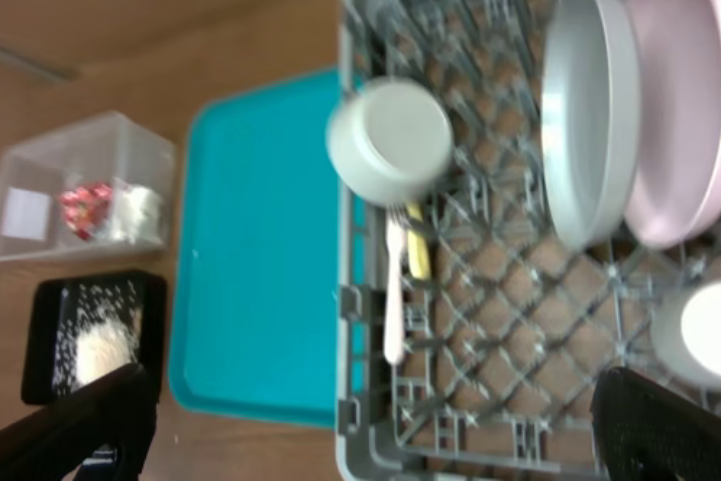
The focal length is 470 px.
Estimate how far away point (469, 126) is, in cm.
48.7
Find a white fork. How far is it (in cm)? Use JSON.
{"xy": [395, 302], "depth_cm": 46.1}
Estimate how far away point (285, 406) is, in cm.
53.1
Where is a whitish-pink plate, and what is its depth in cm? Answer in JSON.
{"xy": [688, 5], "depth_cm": 28.0}
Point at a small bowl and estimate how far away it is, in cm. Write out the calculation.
Position in the image: (388, 142)
Edges: (343, 182), (439, 105)
Apparent span = sqrt((439 - 343)^2 + (182 - 105)^2) = 123 px
Real span: about 11.3 cm
Depth = focal length * real span / apparent span = 470 * 11.3 / 123 = 43.2 cm
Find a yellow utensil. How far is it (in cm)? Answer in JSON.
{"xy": [417, 248], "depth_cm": 45.4}
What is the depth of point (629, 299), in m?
0.386
